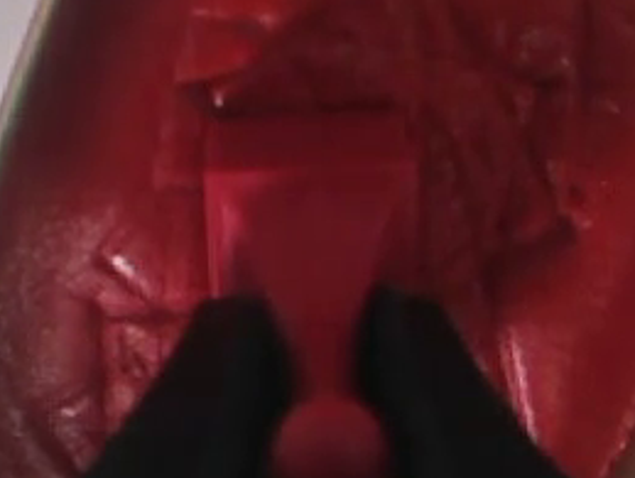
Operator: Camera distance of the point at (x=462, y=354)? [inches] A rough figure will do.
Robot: 4 inches, roughly.
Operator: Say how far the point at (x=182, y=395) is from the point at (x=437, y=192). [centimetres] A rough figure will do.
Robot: Straight line: 5 centimetres.
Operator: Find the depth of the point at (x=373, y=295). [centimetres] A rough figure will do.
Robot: Its depth is about 12 centimetres.
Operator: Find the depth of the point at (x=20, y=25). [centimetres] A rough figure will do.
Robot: Around 13 centimetres.
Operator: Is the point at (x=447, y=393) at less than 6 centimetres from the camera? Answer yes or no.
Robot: No
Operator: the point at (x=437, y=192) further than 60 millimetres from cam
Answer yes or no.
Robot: Yes
